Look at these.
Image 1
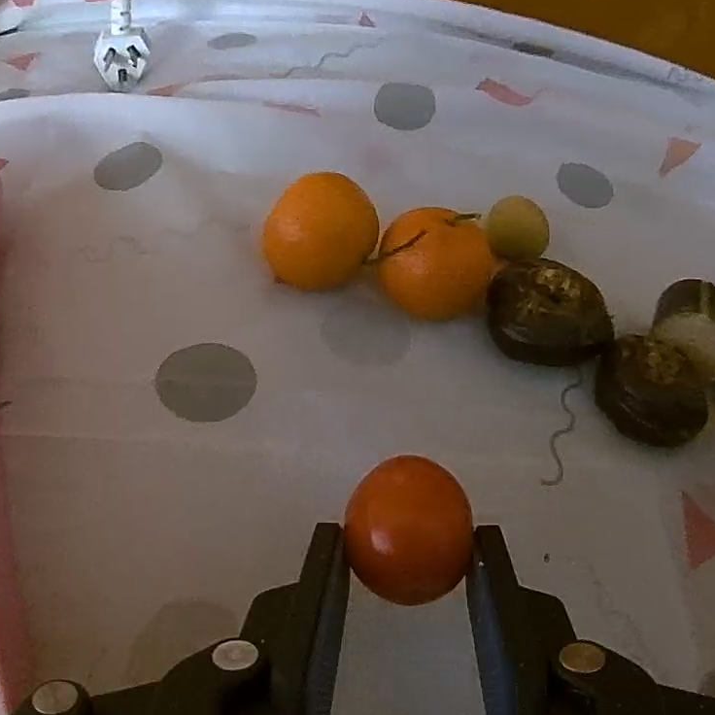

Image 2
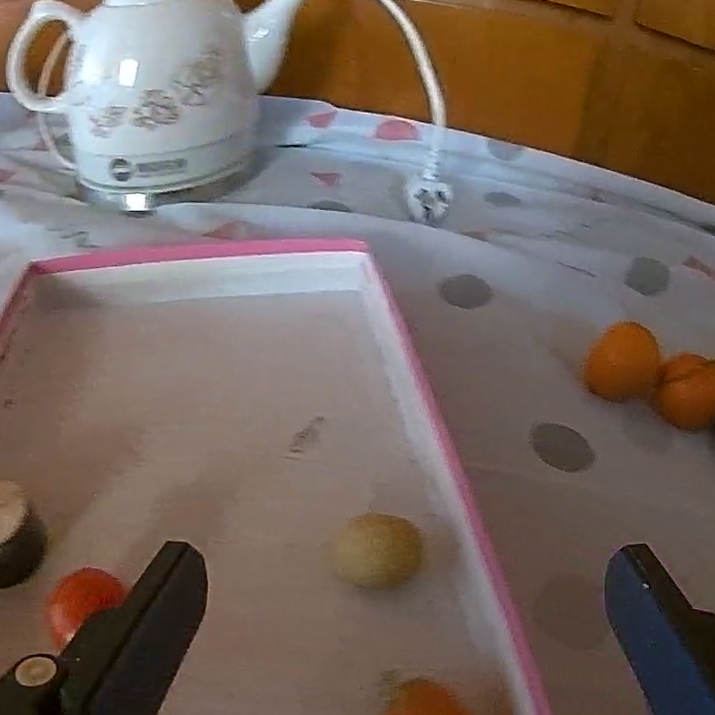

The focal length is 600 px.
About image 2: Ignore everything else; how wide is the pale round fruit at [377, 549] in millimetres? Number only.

30

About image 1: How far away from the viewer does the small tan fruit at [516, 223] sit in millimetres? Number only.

225

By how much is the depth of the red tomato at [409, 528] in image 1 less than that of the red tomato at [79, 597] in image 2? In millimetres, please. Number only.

35

